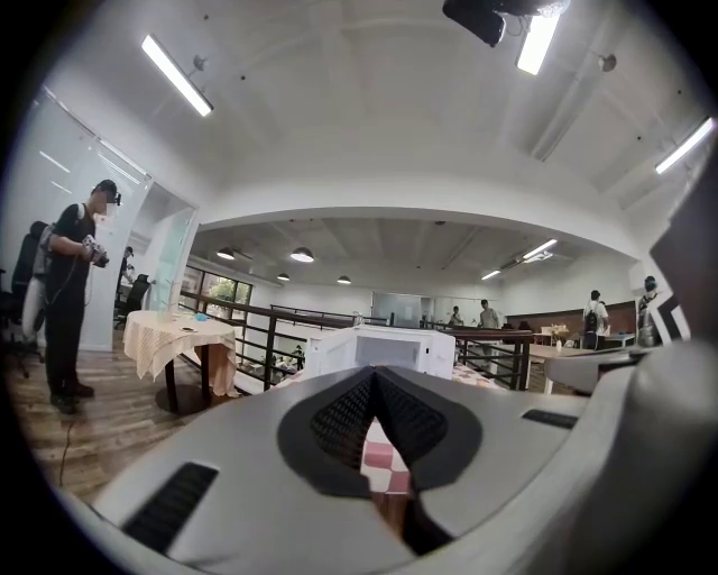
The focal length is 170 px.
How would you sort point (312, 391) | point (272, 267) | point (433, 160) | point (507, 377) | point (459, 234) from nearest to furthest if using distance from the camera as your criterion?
point (312, 391) < point (507, 377) < point (433, 160) < point (459, 234) < point (272, 267)

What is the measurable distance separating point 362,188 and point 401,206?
0.479 meters

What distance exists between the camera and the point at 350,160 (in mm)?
1771

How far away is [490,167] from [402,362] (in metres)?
2.308

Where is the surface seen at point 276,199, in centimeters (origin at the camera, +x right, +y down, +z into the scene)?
(-116.1, -109.6, 188.3)

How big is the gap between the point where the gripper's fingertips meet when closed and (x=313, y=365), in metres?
0.317

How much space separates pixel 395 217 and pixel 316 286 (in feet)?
14.723

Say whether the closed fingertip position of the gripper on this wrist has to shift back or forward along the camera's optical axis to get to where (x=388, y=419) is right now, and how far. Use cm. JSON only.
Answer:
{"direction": "back", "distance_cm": 2.2}

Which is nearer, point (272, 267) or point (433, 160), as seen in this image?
point (433, 160)

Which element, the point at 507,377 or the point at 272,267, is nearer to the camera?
the point at 507,377

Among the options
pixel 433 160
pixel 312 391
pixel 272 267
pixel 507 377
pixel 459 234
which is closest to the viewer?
pixel 312 391

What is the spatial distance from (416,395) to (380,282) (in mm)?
5644

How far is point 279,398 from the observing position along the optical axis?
0.211 ft

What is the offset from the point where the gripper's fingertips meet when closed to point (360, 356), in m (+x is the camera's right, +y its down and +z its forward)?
(-0.044, 0.361, 0.815)

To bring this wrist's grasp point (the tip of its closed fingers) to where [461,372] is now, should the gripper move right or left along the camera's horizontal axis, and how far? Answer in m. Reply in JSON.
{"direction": "right", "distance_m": 0.562}

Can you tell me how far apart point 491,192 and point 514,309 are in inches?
213.03

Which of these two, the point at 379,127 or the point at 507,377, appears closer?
the point at 507,377

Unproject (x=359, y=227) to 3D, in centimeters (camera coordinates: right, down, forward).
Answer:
(-18.3, -140.5, 401.6)

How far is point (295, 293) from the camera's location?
5626 mm

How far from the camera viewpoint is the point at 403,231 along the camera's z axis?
159.64 inches

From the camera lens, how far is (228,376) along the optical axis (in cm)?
131.3

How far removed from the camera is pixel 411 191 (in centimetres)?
160.1

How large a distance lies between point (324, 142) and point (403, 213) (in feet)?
5.069

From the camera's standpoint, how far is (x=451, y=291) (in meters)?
5.477

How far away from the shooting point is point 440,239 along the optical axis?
13.620 ft

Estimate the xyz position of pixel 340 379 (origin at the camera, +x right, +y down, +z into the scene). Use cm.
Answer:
(-1.5, 5.4, 8.9)

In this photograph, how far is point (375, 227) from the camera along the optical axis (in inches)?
155.98
